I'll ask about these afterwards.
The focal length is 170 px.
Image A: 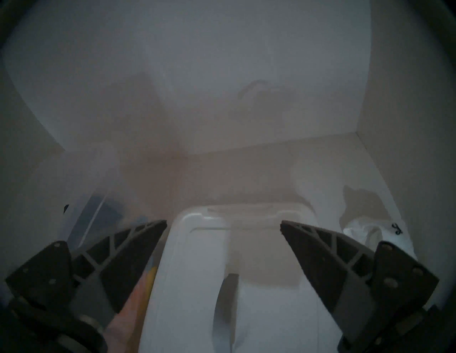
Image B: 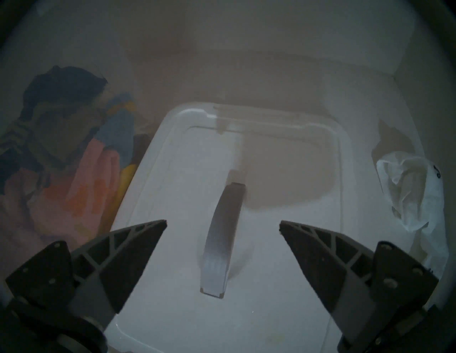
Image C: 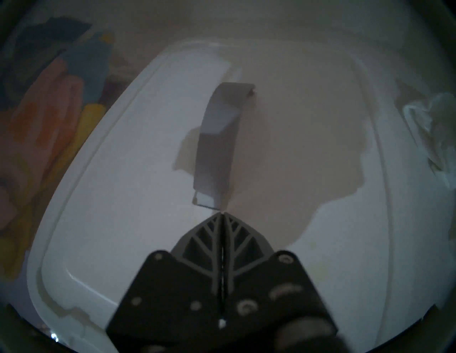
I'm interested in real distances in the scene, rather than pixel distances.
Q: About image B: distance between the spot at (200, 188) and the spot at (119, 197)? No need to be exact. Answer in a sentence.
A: The distance is about 12 centimeters.
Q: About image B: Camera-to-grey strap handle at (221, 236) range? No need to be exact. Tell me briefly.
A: Looks like 16 centimeters.
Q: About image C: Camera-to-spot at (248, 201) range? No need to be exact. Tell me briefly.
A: Maybe 13 centimeters.
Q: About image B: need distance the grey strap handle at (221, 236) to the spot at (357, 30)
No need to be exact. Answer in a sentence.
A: I'd say 44 centimeters.
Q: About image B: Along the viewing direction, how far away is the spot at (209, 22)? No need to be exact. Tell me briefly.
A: 32 centimeters, roughly.
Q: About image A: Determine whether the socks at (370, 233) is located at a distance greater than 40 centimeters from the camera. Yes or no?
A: no
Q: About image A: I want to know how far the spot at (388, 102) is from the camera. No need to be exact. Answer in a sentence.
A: It's roughly 26 centimeters from the lens.
